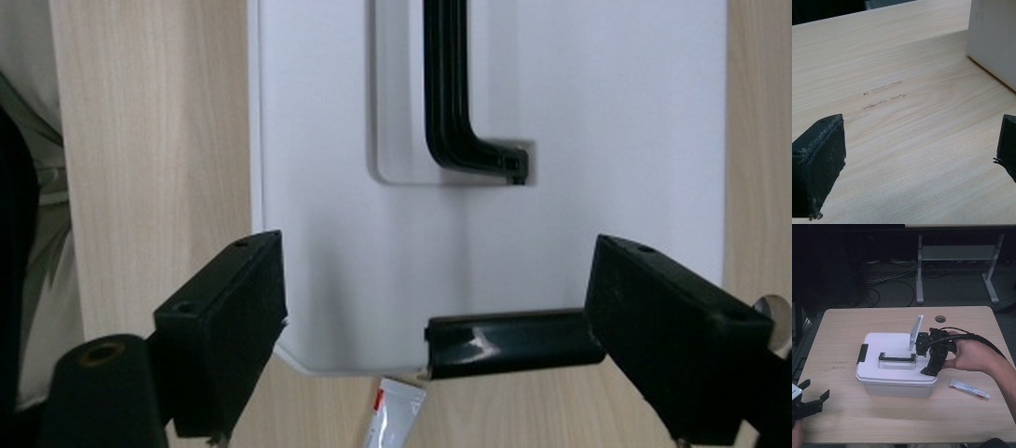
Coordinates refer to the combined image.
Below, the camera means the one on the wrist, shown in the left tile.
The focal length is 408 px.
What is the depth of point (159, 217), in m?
0.25
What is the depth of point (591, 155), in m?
0.15
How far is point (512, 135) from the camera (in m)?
0.14
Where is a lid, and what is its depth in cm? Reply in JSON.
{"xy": [561, 140], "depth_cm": 14.4}
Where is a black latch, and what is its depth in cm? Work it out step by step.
Location: (508, 340)
Endpoints: (511, 314), (517, 370)
Apparent size = √((517 - 511)² + (370 - 314)²) = 56 px
True size ≈ 2.1 cm
Depth = focal length · true size / apparent size = 408 · 2.1 / 56 = 15.3 cm
